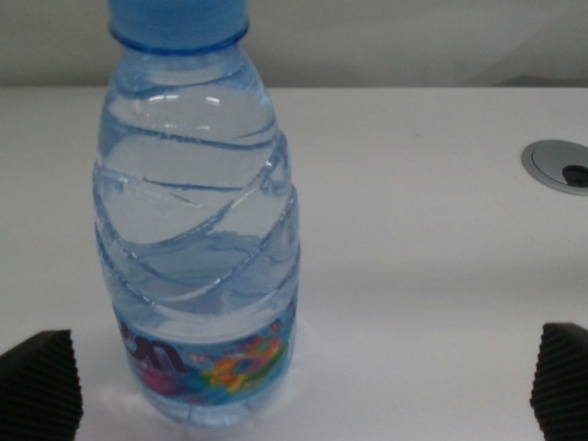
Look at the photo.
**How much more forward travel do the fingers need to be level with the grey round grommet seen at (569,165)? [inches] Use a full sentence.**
The forward offset of the grey round grommet seen at (569,165) from the gripper's fingertips along the gripper's axis is 9.8in.

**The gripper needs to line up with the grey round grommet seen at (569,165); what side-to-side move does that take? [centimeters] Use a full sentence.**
To be in line with the grey round grommet seen at (569,165), the fingertips should slide 17.6cm right.

